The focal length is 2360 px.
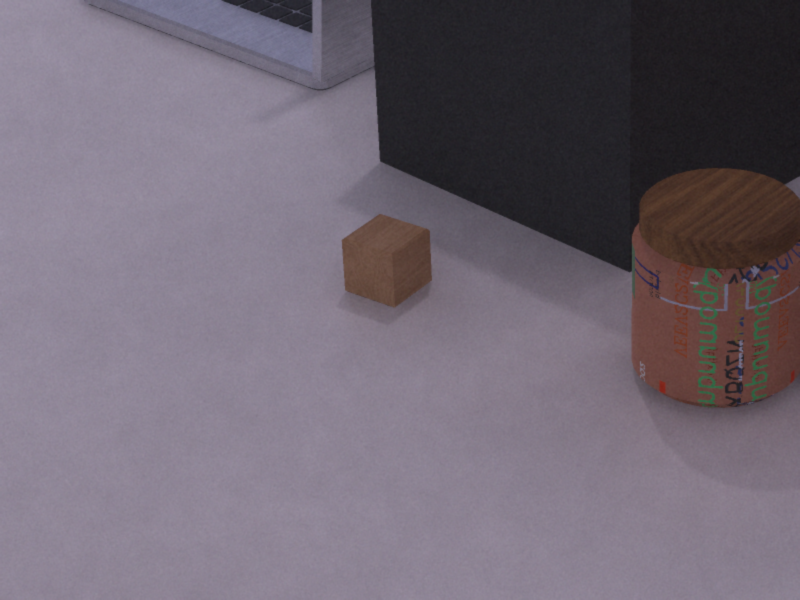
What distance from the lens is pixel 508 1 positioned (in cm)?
128.6

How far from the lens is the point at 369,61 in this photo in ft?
5.038

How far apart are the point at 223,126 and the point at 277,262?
179 mm

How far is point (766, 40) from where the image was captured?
1.314 m

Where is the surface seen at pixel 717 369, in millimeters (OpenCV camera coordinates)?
(156, 34, 1164)

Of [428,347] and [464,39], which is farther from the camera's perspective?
[464,39]

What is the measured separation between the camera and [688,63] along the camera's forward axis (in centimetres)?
127.0

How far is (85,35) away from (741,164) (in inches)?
19.62

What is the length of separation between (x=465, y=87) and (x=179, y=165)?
7.85 inches

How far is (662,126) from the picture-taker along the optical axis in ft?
4.179

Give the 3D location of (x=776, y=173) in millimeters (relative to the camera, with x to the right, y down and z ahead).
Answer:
(218, -73, 1368)

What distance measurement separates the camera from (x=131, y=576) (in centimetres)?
108.5

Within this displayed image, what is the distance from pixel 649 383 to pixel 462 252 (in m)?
0.178

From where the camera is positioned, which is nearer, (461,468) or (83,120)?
(461,468)

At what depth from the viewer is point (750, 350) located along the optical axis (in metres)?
1.159

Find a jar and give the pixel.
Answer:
(717, 287)

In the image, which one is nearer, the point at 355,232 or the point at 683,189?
the point at 683,189

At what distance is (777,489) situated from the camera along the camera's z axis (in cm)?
112.0
